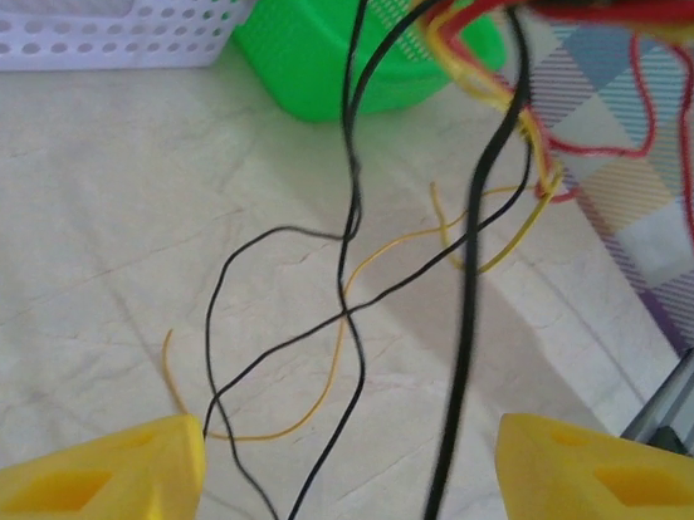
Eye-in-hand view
Were the photo reflected across its vertical midline, where would the white basket @ (30,10) end up, left or right? right
In normalised coordinates running from -1 at the left edge to +1 at the right edge, is the white basket @ (30,10)'s horizontal coordinate positive or negative? negative
